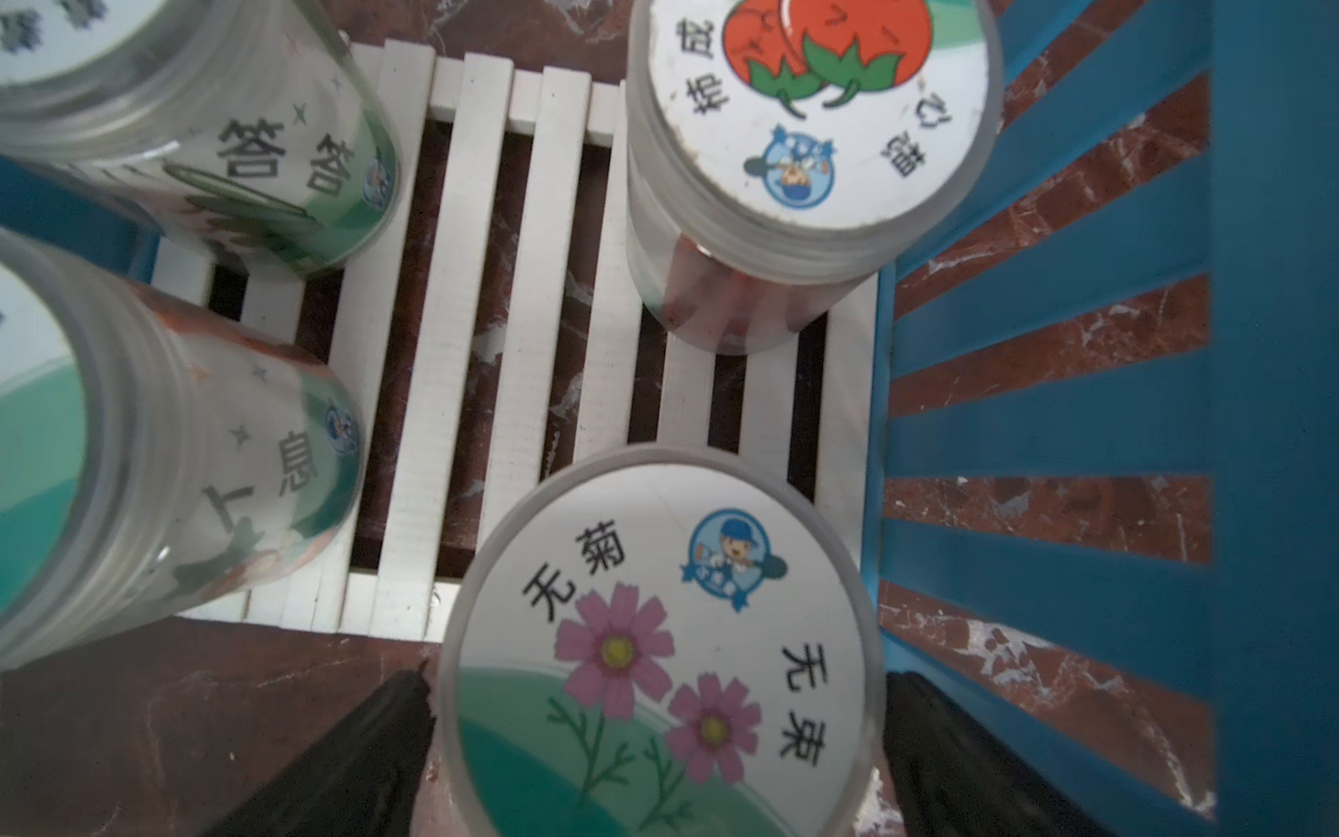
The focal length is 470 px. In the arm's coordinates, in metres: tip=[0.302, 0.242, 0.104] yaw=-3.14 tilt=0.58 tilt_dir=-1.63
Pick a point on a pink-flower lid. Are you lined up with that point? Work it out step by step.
Pink-flower lid: at (662, 658)
Spot straight below the gripper: (657, 690)
Offset right in the image ≈ 0.000 m
Offset up in the image ≈ 0.012 m
Image right, in the arm's axes = (cos(yaw), sin(yaw)) = (cos(-3.14), sin(-3.14)) = (-1.000, -0.002)
Image up, in the arm's axes = (-sin(yaw), cos(yaw)) = (0.002, -1.000)
Move = offset right × image right + offset up × image up = 0.000 × (-1.000, -0.002) + 0.012 × (0.002, -1.000) = (0.000, -0.012) m
Target = tip + move = (0.302, 0.242) + (0.000, -0.012) = (0.302, 0.230) m
Distance to move = √(0.000² + (-0.012)²) = 0.012 m
Lined up (within 0.02 m)? 0.012 < 0.02, so yes
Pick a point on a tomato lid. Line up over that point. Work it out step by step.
Tomato lid: at (820, 102)
Spot straight below the gripper: (657, 690)
Offset right in the image ≈ 0.033 m
Offset up in the image ≈ 0.114 m
Image right, in the arm's axes = (cos(yaw), sin(yaw)) = (cos(-3.14), sin(-3.14)) = (-1.000, -0.002)
Image up, in the arm's axes = (-sin(yaw), cos(yaw)) = (0.002, -1.000)
Move = offset right × image right + offset up × image up = 0.033 × (-1.000, -0.002) + 0.114 × (0.002, -1.000) = (-0.033, -0.114) m
Target = tip + move = (0.302, 0.242) + (-0.033, -0.114) = (0.269, 0.128) m
Distance to move = √((-0.033)² + (-0.114)²) = 0.119 m
Already lined up (within 0.02 m)? 0.119 ≥ 0.02, so no
